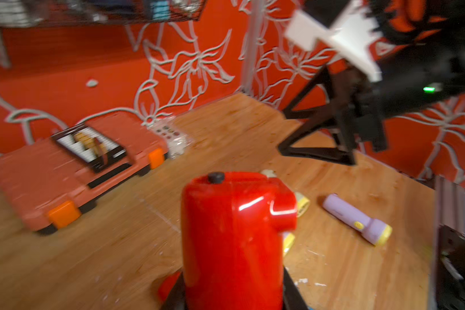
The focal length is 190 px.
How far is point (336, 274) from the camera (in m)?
0.335
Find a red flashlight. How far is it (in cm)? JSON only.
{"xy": [232, 252], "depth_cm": 5.8}
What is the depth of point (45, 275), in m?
0.287
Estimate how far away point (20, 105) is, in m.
0.373
